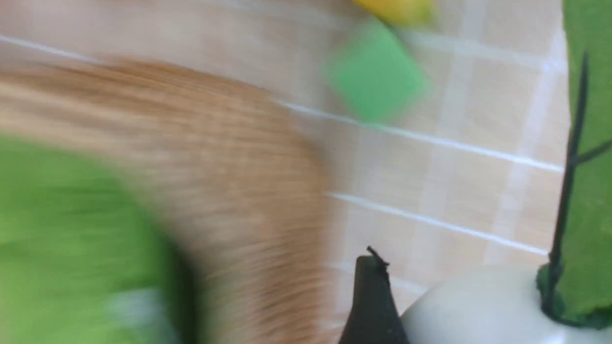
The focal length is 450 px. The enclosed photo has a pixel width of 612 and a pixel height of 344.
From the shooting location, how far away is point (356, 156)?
10.58 inches

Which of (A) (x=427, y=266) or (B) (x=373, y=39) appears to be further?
(A) (x=427, y=266)

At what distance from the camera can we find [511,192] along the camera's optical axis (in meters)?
0.25

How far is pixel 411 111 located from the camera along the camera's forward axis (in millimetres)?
249

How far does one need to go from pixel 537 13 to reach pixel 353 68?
91mm

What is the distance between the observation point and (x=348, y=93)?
21.6cm

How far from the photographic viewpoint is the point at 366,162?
268 mm

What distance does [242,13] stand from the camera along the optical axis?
10.07 inches

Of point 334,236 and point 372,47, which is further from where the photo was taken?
point 334,236

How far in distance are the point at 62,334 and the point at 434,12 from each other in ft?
0.94

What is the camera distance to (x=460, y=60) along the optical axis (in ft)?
0.76

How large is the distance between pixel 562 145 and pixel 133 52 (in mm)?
257

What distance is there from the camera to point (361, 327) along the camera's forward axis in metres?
0.08

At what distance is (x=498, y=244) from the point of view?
0.852 feet

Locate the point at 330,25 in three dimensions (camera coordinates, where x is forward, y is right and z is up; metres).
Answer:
(0.244, 0.013, 0.079)

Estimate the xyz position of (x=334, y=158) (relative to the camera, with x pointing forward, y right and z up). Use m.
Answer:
(0.274, 0.018, 0.008)

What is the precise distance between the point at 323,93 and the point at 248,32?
0.181ft

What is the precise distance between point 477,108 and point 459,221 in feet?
0.22

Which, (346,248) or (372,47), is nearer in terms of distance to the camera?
(372,47)

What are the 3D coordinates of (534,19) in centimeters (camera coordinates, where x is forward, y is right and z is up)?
(21.5, 10.9, 7.3)

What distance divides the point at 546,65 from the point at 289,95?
0.14m
